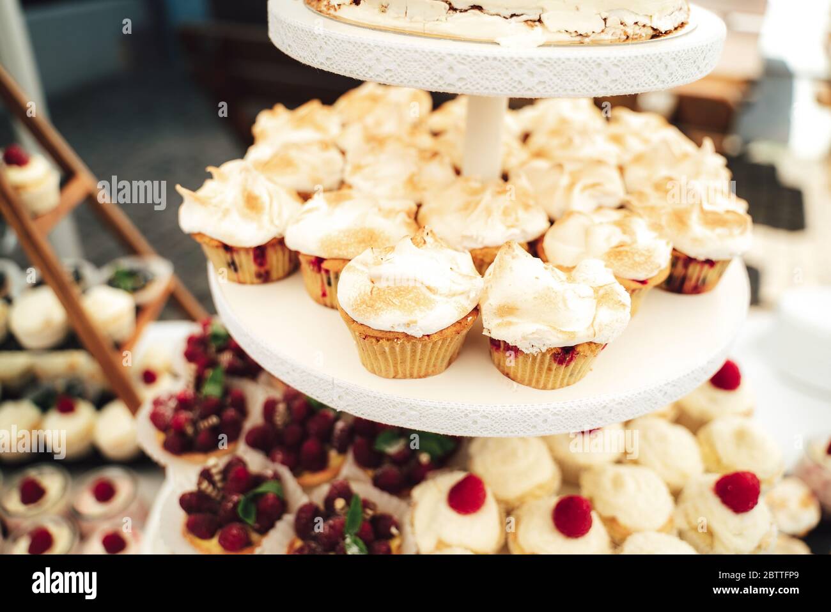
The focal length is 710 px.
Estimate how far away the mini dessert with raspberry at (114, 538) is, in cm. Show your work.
Opposite edges: (81, 545), (140, 545)
Actual span ≈ 4.7 cm
Span in the image = 140 − 81 = 59 px
Distance from the camera = focal length × actual span ÷ span in the image = 710 × 4.7 ÷ 59 = 56.6 cm
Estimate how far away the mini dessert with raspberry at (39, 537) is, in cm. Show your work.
Opposite edges: (5, 541), (76, 541)
Actual span ≈ 5.7 cm
Span in the image = 76 − 5 = 71 px
Distance from the camera = focal length × actual span ÷ span in the image = 710 × 5.7 ÷ 71 = 57.0 cm
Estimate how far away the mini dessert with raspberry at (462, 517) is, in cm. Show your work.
Opposite edges: (408, 517), (504, 517)
Actual span ≈ 5.8 cm
Span in the image = 504 − 408 = 96 px
Distance from the camera = focal length × actual span ÷ span in the image = 710 × 5.8 ÷ 96 = 42.9 cm
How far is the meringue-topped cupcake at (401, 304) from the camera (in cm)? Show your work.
Opposite edges: (421, 229), (421, 378)
Actual span ≈ 7.4 cm
Span in the image = 378 − 229 = 149 px
Distance from the camera = focal length × actual span ÷ span in the image = 710 × 7.4 ÷ 149 = 35.3 cm
